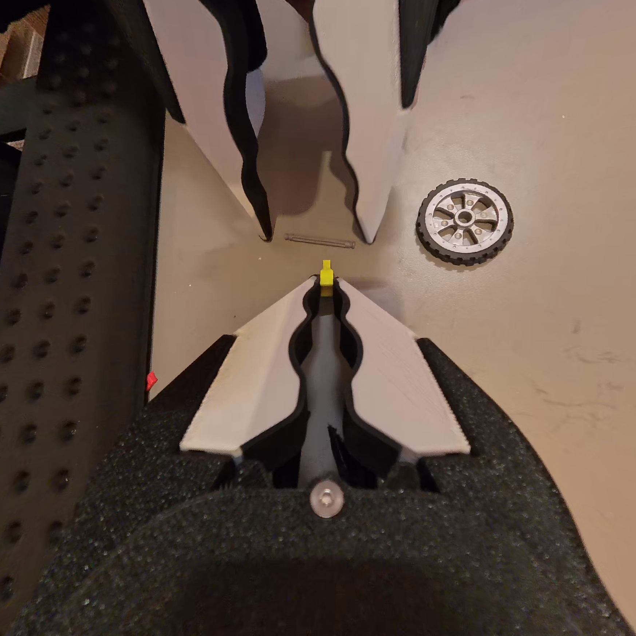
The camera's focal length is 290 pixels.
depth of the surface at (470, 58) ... 167 millimetres
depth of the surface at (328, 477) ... 138 millimetres
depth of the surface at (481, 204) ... 148 millimetres
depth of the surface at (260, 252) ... 172 millimetres
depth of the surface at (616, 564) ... 109 millimetres
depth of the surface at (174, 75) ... 104 millimetres
